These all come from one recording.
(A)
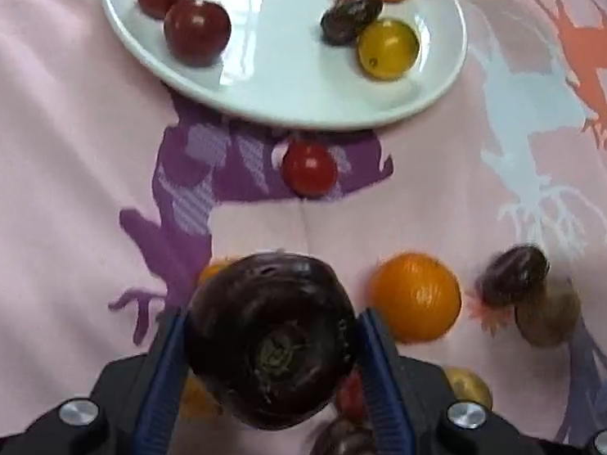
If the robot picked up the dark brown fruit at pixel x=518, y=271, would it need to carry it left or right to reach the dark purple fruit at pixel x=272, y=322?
Left
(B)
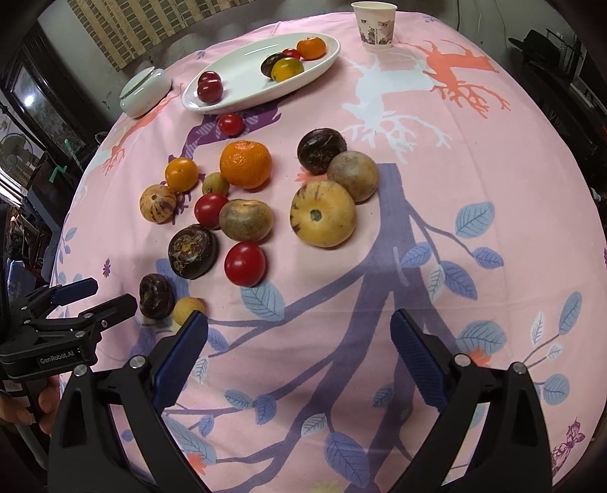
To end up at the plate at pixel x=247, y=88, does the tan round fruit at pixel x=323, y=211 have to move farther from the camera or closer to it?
Farther
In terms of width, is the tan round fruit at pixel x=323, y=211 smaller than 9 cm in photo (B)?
Yes
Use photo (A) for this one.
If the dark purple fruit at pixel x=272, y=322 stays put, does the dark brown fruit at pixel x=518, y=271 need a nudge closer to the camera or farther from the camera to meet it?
Closer
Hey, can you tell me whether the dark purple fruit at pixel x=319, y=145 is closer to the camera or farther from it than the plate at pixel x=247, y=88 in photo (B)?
Closer
